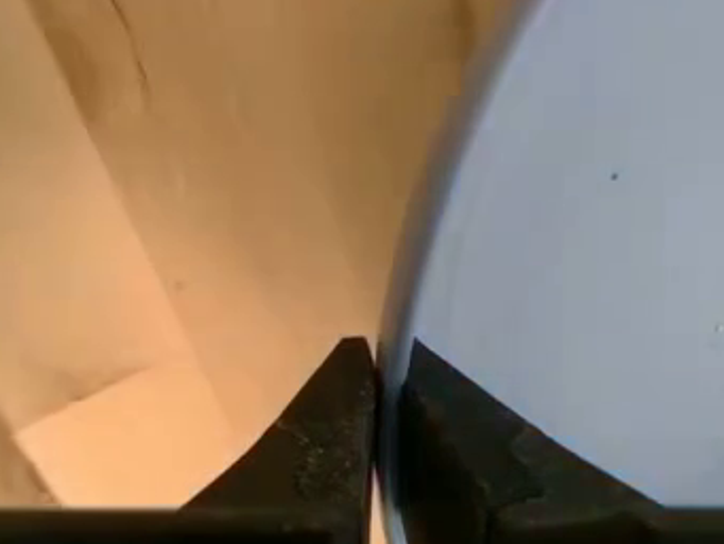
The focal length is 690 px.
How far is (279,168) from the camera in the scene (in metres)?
0.157

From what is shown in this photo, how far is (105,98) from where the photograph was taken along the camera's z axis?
13.2cm

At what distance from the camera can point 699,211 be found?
0.440ft

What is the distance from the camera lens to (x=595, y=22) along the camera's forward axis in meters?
0.104

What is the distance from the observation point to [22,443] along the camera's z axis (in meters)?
0.158

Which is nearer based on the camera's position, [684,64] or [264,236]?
[684,64]

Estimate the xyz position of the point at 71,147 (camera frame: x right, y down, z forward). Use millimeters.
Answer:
(-58, -25, 133)

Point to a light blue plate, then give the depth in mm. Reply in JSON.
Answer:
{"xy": [708, 200], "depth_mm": 134}

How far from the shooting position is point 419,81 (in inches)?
6.47

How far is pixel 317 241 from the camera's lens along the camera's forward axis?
171 mm

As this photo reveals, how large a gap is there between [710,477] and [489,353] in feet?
0.250

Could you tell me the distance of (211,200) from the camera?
153 mm

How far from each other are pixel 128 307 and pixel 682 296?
4.65 inches

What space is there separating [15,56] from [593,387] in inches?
4.99

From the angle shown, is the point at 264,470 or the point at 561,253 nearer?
the point at 264,470

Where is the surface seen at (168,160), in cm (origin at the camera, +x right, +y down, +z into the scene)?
(-4.1, -2.4, 14.4)
